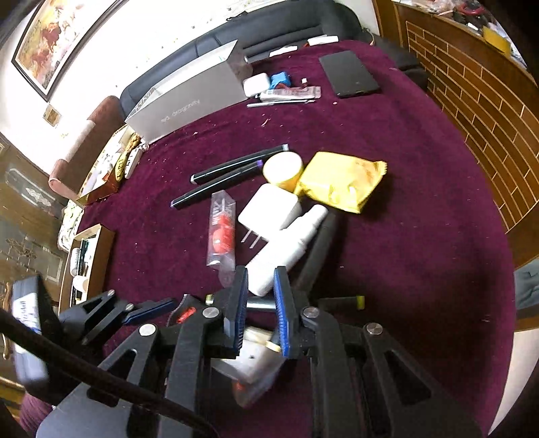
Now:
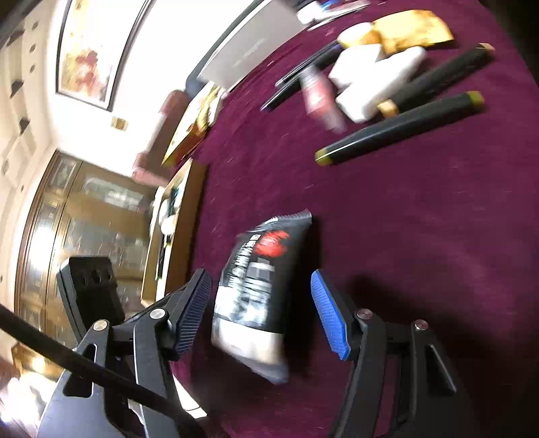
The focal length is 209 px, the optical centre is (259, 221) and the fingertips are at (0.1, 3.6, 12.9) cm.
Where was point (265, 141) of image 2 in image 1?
[168, 248]
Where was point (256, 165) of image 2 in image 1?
[157, 270]
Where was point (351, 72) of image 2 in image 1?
[259, 220]
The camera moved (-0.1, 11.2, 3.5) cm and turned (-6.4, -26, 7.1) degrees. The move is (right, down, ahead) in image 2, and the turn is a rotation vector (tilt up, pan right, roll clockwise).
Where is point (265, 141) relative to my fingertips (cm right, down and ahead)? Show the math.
Same point in image 1: (168, 248)
Lens distortion: too large to triangulate
Depth ≈ 25.0 cm
Right of the camera ≈ 0.9 cm
Down from the camera ≈ -10.1 cm
Offset = (right, down, depth) − fingertips = (0.9, -10.1, 25.0) − (0.1, 3.6, 12.9) = (0.8, -13.7, 12.1) cm
Between the fingers? no
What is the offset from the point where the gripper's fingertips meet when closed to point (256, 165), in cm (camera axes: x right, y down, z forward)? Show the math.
Same point in image 1: (157, 270)
Lens distortion: too large to triangulate
Depth ≈ 25.2 cm
Right of the camera ≈ -0.3 cm
Down from the camera ≈ -7.0 cm
Offset = (right, down, depth) − fingertips = (-0.3, -7.0, 25.2) − (0.1, 3.6, 12.9) = (-0.4, -10.6, 12.3) cm
Between the fingers? no
